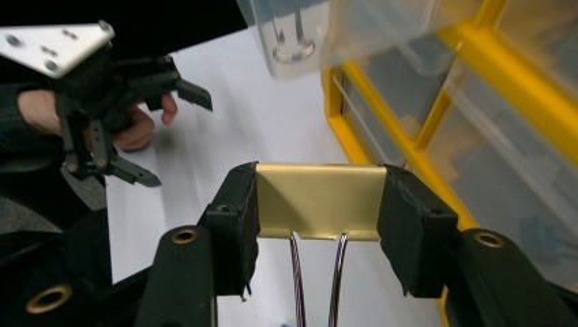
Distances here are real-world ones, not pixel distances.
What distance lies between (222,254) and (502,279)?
5.6cm

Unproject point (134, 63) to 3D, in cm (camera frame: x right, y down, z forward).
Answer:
(-15.0, -9.8, 28.7)

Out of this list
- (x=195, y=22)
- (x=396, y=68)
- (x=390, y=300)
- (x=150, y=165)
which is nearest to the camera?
(x=396, y=68)

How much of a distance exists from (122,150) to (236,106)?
159mm

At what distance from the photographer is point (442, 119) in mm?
173

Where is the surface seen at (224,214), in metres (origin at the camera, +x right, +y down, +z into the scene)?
(-0.015, 0.012, 0.067)

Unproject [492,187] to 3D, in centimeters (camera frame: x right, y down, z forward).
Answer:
(10.6, 1.2, 15.3)

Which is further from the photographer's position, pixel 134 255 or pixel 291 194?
pixel 134 255

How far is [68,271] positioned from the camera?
1.198 ft

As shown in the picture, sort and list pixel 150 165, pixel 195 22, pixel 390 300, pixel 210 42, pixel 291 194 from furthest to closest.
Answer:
1. pixel 195 22
2. pixel 210 42
3. pixel 150 165
4. pixel 390 300
5. pixel 291 194

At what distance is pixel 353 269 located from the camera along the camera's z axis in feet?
0.943

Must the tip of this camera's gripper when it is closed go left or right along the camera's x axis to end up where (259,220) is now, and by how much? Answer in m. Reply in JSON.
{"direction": "left", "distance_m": 0.018}

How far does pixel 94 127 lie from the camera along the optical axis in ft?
0.852

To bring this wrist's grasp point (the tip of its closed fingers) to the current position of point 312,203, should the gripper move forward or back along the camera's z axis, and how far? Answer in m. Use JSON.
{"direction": "back", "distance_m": 0.022}

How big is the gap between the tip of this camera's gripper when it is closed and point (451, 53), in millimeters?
95

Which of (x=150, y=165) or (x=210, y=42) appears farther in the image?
(x=210, y=42)

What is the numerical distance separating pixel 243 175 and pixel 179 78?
0.248 metres

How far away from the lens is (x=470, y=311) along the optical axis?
61 mm

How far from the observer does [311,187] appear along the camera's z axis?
0.089 m

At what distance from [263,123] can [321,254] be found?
181 millimetres

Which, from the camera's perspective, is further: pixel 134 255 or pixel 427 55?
pixel 134 255

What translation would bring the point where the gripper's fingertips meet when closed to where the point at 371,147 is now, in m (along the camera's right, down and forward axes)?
(0.072, -0.022, 0.177)

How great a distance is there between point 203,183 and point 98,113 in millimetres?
130

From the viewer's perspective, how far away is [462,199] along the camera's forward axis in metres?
0.181

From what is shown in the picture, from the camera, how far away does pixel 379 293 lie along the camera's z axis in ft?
0.900

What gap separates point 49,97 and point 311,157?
0.927ft

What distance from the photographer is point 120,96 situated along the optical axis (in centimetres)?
27.9
